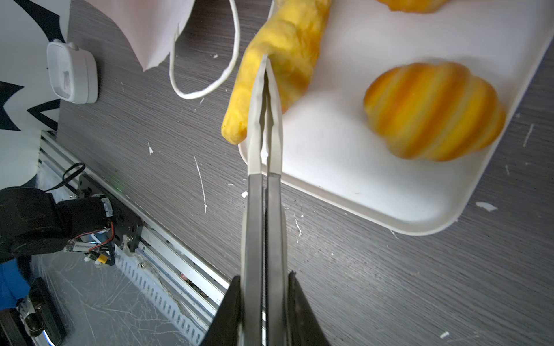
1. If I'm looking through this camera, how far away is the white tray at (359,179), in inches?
7.7 in.
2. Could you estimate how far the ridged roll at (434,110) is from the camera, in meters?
0.129 m.
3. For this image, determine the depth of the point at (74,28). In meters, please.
0.397 m.
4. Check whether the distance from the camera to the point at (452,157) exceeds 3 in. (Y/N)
Y.
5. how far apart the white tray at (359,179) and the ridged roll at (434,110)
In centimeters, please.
8.2 cm.
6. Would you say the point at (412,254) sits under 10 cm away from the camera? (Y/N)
N.
